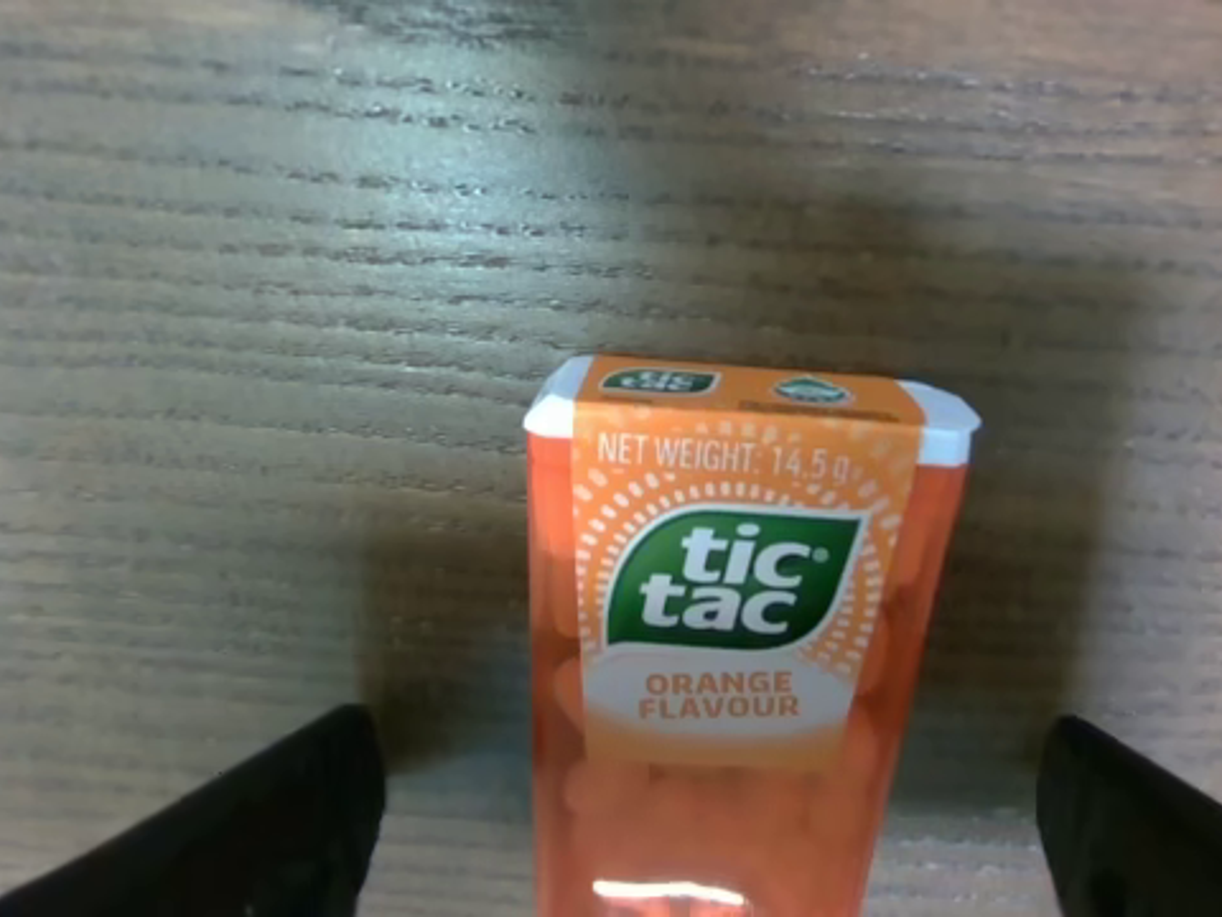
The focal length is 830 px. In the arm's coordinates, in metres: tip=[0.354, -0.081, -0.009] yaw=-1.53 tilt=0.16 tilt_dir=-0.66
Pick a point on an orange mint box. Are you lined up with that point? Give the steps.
Orange mint box: pixel (749, 640)
Spot straight below the gripper: (694, 766)
Error right in the image: about 0.005 m
Error up in the image: about 0.024 m
Image right, in the arm's axes = (cos(yaw), sin(yaw)) = (cos(-1.53), sin(-1.53)) = (0.041, -0.999)
Image up, in the arm's axes = (-sin(yaw), cos(yaw)) = (0.999, 0.041)
Move = error right * image right + error up * image up = 0.005 * (0.041, -0.999) + 0.024 * (0.999, 0.041) = (0.024, -0.004) m
Goal = tip + move = (0.354, -0.081) + (0.024, -0.004) = (0.378, -0.085) m
Length of the move = sqrt(0.024^2 + (-0.004)^2) = 0.024 m
Lined up (within 0.02 m)? 0.024 >= 0.02, so no
